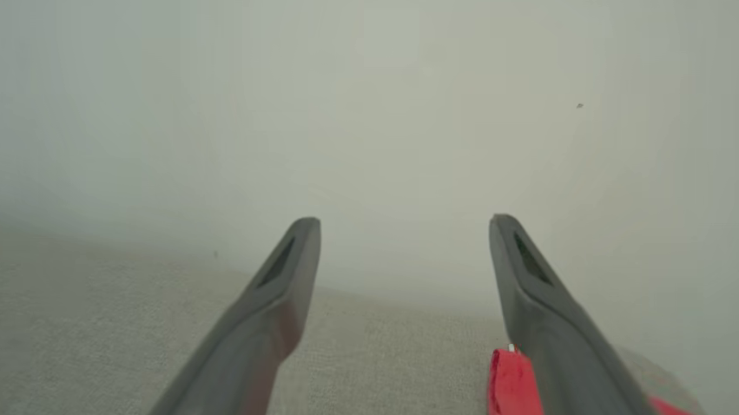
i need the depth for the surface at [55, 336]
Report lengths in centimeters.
30.1
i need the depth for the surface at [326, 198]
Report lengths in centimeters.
55.3
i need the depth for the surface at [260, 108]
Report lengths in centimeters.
52.2
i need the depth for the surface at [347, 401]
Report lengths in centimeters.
28.0
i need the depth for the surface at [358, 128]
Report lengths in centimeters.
51.4
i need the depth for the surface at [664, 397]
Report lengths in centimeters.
33.8
